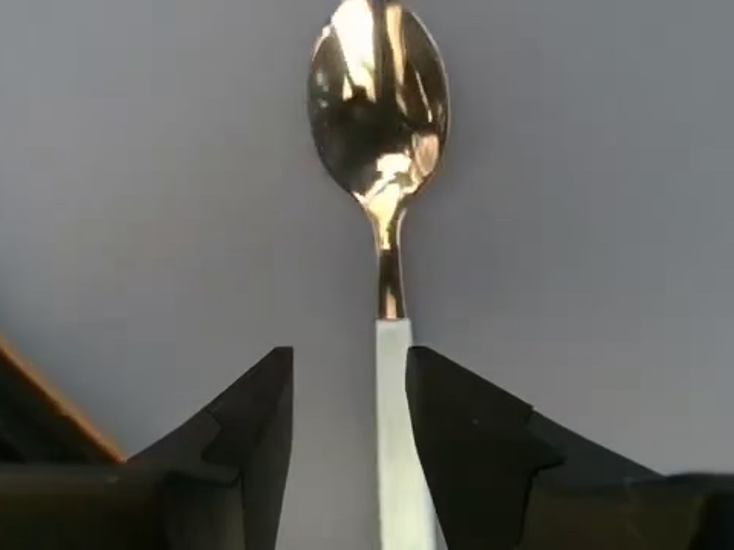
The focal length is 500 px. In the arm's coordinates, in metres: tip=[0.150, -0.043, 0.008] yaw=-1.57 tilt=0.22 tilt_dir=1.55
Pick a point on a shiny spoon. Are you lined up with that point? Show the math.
Shiny spoon: at (378, 81)
Spot straight below the gripper: (357, 333)
Error right in the image: about 0.003 m
Error up in the image: about 0.059 m
Image right, in the arm's axes = (cos(yaw), sin(yaw)) = (cos(-1.57), sin(-1.57)) = (0.001, -1.000)
Image up, in the arm's axes = (-sin(yaw), cos(yaw)) = (1.000, 0.001)
Move = error right * image right + error up * image up = 0.003 * (0.001, -1.000) + 0.059 * (1.000, 0.001) = (0.059, -0.003) m
Target = tip + move = (0.150, -0.043) + (0.059, -0.003) = (0.209, -0.046) m
Length of the move = sqrt(0.059^2 + (-0.003)^2) = 0.059 m
Lined up (within 0.02 m)? 0.059 >= 0.02, so no
